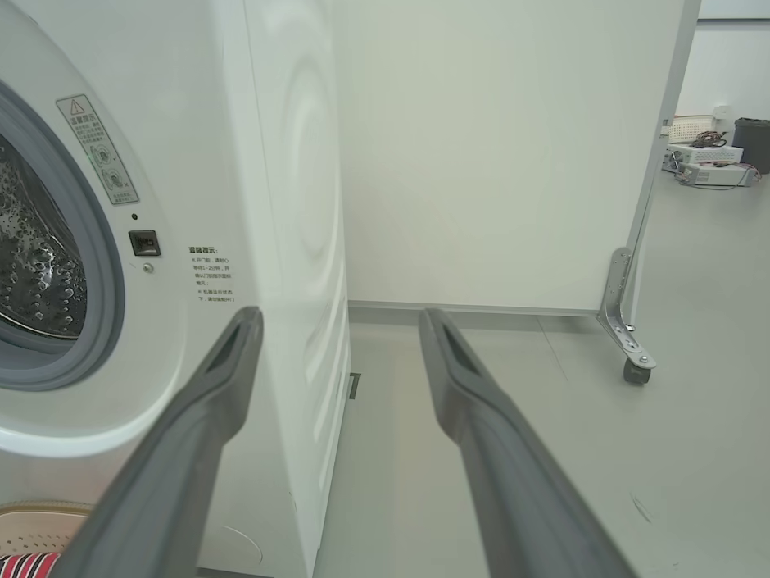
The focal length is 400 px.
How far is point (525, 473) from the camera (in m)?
0.063
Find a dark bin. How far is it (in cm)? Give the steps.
Pixel: (760, 142)
Endpoints: (756, 169), (763, 120)
Apparent size = sqrt((763 - 756)^2 + (169 - 120)^2) = 49 px
True size ≈ 26.5 cm
Distance = focal length * true size / apparent size = 400 * 26.5 / 49 = 216.3 cm
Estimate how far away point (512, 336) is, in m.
0.966
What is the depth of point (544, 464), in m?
0.064
